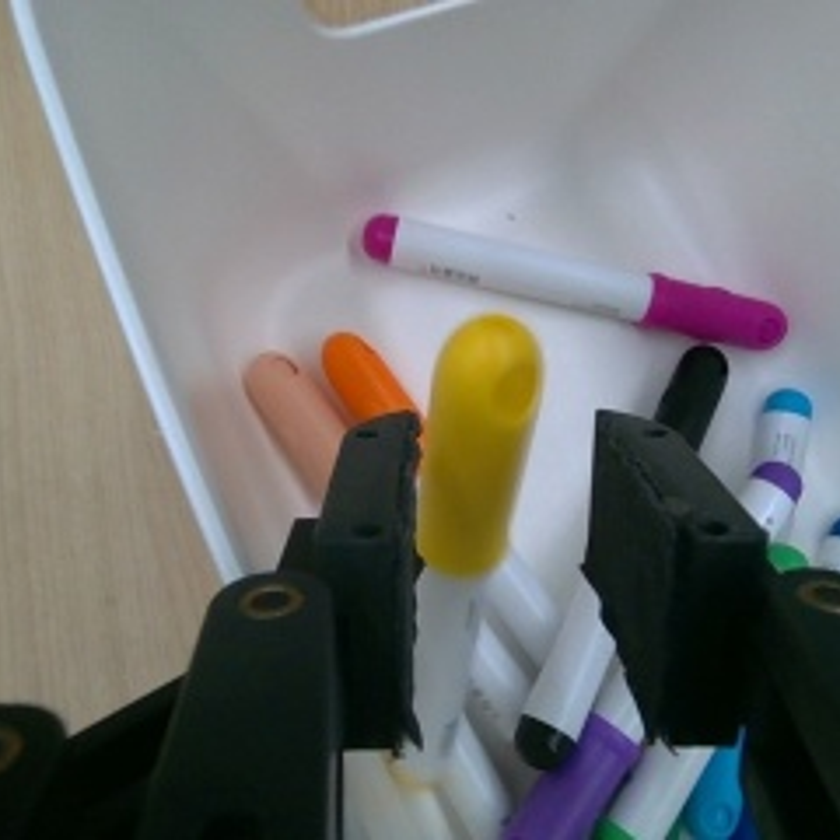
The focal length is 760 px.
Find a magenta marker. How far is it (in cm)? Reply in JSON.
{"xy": [659, 302], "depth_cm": 23.7}
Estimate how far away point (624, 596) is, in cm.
8.9
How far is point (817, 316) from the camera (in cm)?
23.3
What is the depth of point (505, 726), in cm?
20.6
